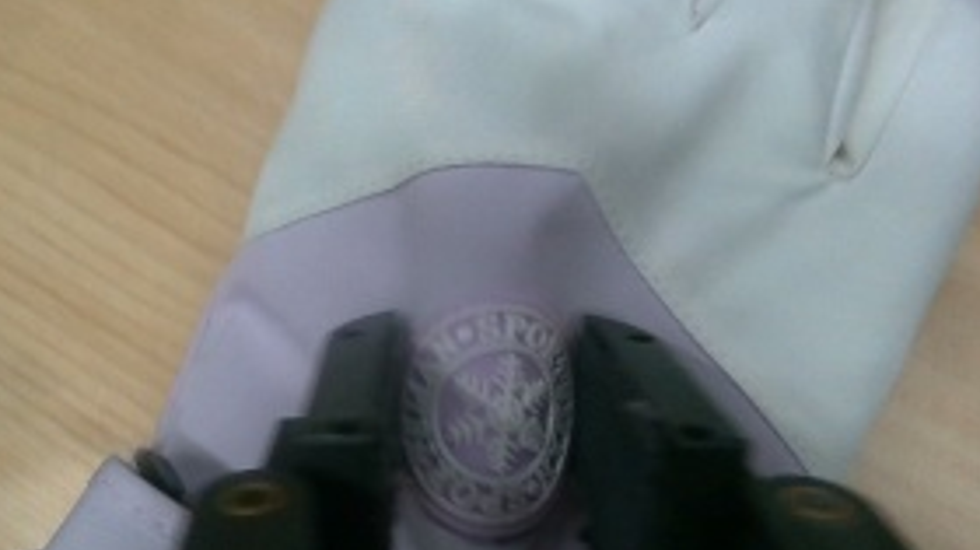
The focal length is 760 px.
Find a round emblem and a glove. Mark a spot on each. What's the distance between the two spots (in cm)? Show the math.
Round emblem: pixel (488, 397), depth: about 9.2 cm
Glove: pixel (652, 127), depth: about 10.1 cm
Difference in the image plane: about 4.2 cm
Depth difference = 10.1 - 9.2 = 0.9 cm
Straight-line distance = sqrt(difference in the image plane^2 + depth difference^2) = sqrt(4.2^2 + 0.9^2) = 4.3 cm
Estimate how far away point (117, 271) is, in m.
0.193
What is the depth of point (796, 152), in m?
0.107
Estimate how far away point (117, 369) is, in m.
0.186
